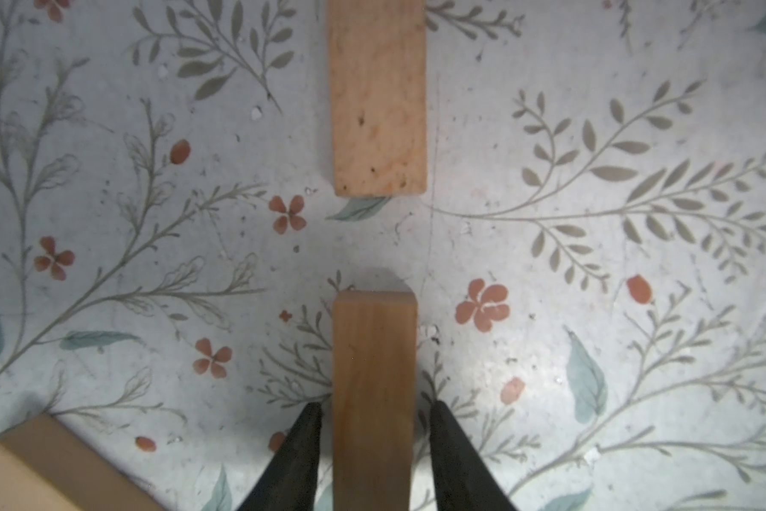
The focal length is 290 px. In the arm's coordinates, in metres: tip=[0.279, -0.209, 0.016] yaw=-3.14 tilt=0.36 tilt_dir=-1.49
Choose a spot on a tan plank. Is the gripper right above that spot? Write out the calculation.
Tan plank: pixel (373, 353)
Where the gripper would land: (373, 416)
Error right in the picture ≈ 0.000 m
Error up in the picture ≈ 0.025 m
Picture right, in the arm's axes = (cos(yaw), sin(yaw)) = (cos(-3.14), sin(-3.14)) = (-1.000, -0.002)
Picture up, in the arm's axes = (-sin(yaw), cos(yaw)) = (0.002, -1.000)
Move = error right · picture right + error up · picture up = 0.000 · (-1.000, -0.002) + 0.025 · (0.002, -1.000) = (0.000, -0.025) m
Goal = tip + move = (0.279, -0.209) + (0.000, -0.025) = (0.279, -0.234) m
Distance to move = √(0.000² + (-0.025)²) = 0.025 m
Lined up (within 0.02 m)? 0.025 ≥ 0.02, so no
